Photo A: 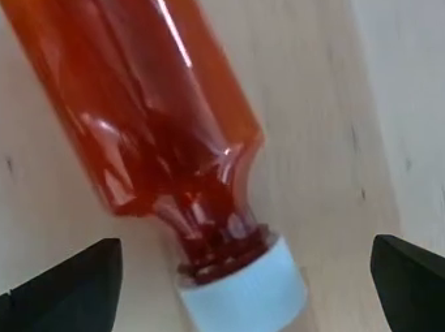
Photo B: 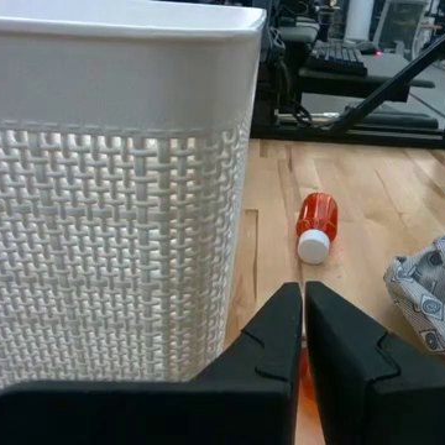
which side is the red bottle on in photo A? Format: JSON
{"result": "left"}
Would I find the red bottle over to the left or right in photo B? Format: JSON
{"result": "right"}
